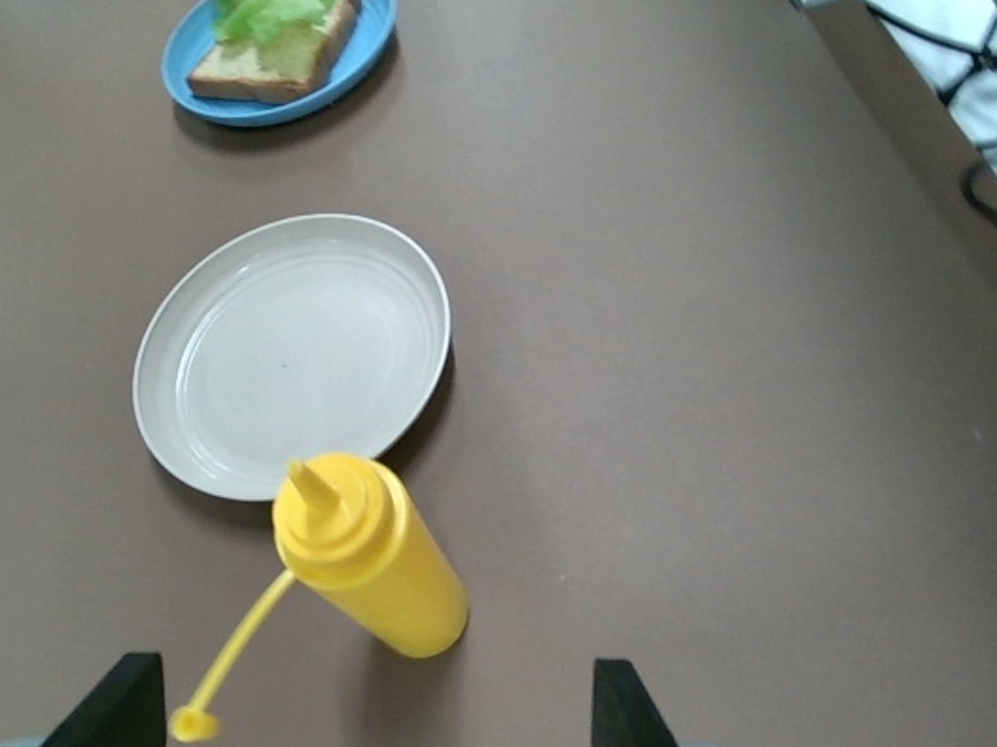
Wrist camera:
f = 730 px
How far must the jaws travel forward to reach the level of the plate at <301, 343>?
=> Close to 30.4cm.
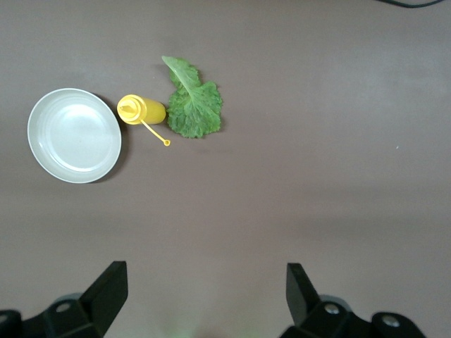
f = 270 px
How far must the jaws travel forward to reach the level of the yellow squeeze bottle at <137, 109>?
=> Close to 28.2cm.
